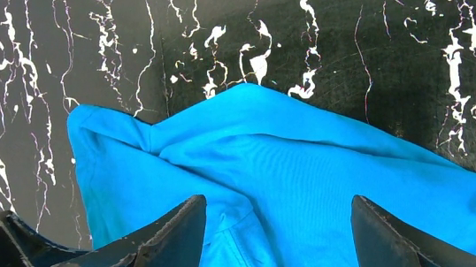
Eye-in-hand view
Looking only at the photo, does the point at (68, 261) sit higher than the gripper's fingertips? no
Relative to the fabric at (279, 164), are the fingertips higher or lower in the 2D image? lower
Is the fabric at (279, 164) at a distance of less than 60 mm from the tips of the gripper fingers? no
